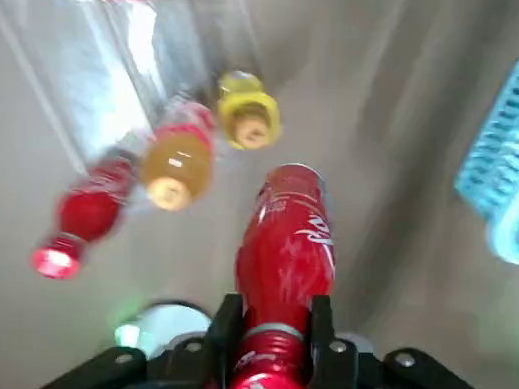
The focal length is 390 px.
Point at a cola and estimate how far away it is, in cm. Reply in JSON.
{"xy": [285, 254], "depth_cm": 16.2}
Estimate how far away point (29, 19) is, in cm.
48.5
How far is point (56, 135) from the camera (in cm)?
54.8
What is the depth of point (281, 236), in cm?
17.1
